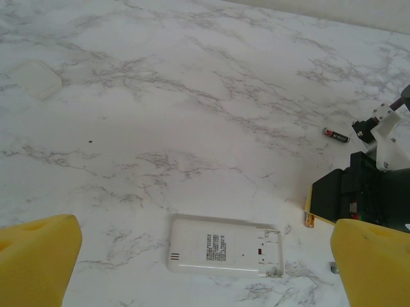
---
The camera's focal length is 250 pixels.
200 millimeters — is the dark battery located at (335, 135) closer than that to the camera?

nope

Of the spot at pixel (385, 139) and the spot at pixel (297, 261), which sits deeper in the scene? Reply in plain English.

The spot at pixel (297, 261), it's more distant.

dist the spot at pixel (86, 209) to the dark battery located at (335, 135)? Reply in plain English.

The distance is about 357 millimeters.

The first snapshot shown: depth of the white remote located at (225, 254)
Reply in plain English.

Its depth is about 259 millimeters.

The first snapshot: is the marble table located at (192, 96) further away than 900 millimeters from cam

nope

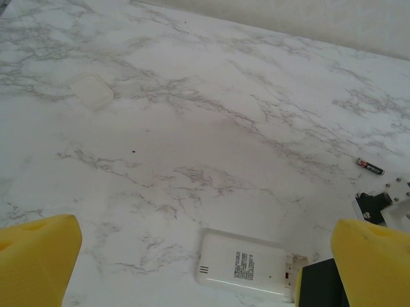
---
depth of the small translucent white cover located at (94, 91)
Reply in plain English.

Maybe 349 millimeters.

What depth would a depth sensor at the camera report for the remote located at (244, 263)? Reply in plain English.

Looks like 266 millimeters.

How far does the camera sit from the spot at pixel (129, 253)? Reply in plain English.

Somewhere near 263 millimeters.

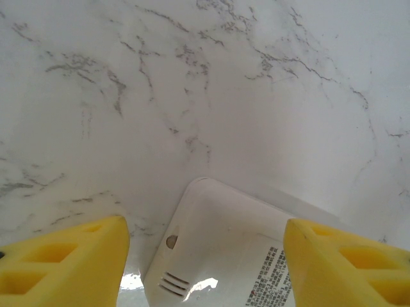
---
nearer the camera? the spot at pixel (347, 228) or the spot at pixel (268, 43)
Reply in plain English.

It looks like the spot at pixel (268, 43) is nearer.

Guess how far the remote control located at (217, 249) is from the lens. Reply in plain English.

Estimated at 92 millimeters.

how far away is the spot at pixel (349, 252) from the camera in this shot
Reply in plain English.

Close to 71 millimeters.

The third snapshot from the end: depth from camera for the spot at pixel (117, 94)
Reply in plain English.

Looks like 332 millimeters.

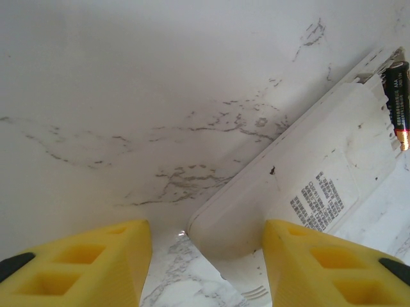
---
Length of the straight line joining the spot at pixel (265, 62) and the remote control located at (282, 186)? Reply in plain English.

approx 48 millimeters

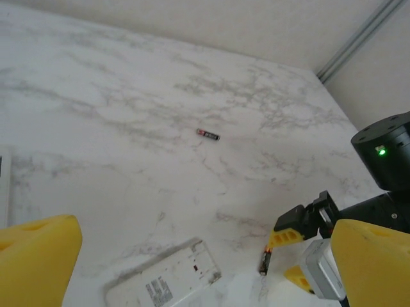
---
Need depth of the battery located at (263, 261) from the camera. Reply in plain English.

Its depth is about 343 millimeters.

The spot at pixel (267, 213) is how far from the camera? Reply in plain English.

403 millimeters from the camera.

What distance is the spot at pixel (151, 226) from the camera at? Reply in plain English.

The camera is 314 millimeters from the spot at pixel (151, 226).

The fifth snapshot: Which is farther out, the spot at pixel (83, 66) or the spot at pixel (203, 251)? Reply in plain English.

The spot at pixel (83, 66) is farther.

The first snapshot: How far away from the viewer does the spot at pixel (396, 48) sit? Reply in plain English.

I'd say 556 millimeters.

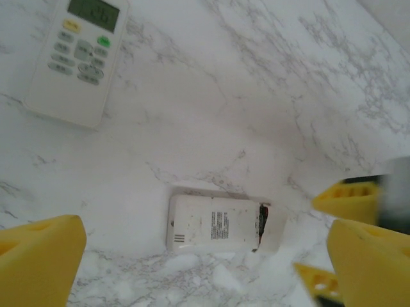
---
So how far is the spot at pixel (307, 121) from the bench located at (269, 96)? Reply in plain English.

I'd say 81 millimeters.

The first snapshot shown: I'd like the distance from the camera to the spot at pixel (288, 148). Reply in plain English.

Estimated at 361 millimeters.

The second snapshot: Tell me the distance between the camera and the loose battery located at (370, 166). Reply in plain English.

Close to 379 millimeters.

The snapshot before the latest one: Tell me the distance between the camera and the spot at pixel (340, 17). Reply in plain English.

Estimated at 694 millimeters.

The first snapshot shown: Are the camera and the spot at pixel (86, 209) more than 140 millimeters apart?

yep

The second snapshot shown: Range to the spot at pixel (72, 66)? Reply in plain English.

Looks like 362 millimeters.

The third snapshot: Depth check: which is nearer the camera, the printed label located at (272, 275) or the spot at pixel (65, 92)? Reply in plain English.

The spot at pixel (65, 92) is closest.

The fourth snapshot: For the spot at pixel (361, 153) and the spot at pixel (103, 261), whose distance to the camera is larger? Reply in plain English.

Looks like the spot at pixel (361, 153).

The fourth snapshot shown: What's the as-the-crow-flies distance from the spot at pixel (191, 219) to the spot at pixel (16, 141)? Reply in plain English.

Estimated: 62 millimeters.

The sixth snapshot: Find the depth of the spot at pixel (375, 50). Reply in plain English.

I'd say 551 millimeters.

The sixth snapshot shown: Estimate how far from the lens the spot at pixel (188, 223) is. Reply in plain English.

Roughly 226 millimeters from the viewpoint.

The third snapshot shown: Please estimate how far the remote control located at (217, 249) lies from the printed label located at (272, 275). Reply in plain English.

29 millimeters or so.

